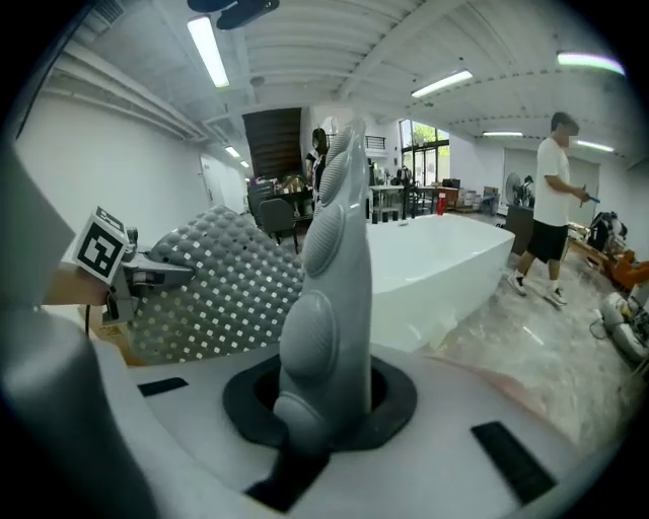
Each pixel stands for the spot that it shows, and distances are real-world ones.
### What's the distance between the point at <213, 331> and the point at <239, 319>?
0.053 m.

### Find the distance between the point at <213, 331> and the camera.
0.221 m.

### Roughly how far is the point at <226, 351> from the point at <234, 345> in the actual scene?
0.019 m.

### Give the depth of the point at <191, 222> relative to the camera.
0.245 m.

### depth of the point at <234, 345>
0.236 m.

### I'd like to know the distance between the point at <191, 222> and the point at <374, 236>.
0.944 m.

